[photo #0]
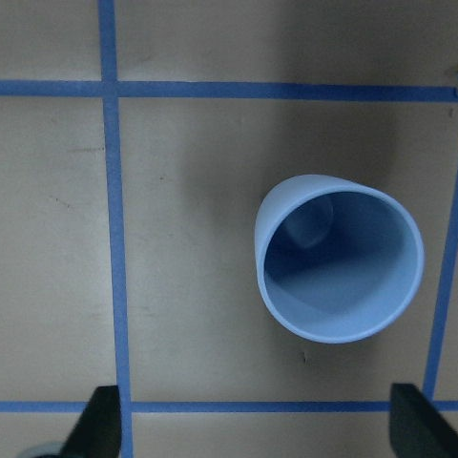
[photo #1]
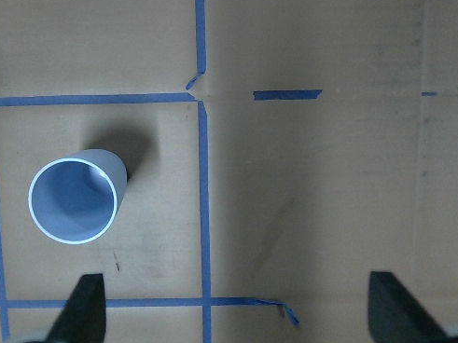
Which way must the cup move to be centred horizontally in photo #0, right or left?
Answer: left
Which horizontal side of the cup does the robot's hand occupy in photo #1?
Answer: right
